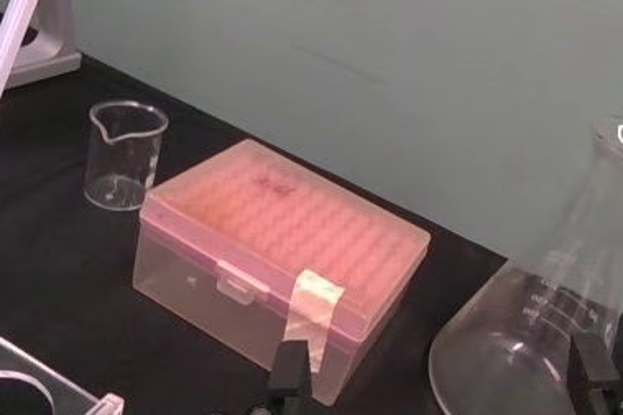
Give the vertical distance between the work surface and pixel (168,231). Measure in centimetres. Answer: Relative to the work surface, the height of pixel (168,231) is 4.7 centimetres.
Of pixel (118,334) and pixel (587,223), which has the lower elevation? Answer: Of pixel (118,334) and pixel (587,223), pixel (118,334) is lower.
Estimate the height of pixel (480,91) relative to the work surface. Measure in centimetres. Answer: Relative to the work surface, the height of pixel (480,91) is 0.0 centimetres.
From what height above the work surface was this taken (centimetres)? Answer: The lens's height over the work surface is 24.1 centimetres.
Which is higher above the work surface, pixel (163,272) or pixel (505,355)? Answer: Of pixel (163,272) and pixel (505,355), pixel (505,355) is higher.
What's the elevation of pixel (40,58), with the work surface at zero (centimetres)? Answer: Relative to the work surface, the height of pixel (40,58) is 1.6 centimetres.
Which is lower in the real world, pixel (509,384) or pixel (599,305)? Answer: The one that's lower is pixel (509,384).
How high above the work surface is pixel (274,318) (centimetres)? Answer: Pixel (274,318) is 3.5 centimetres above the work surface.
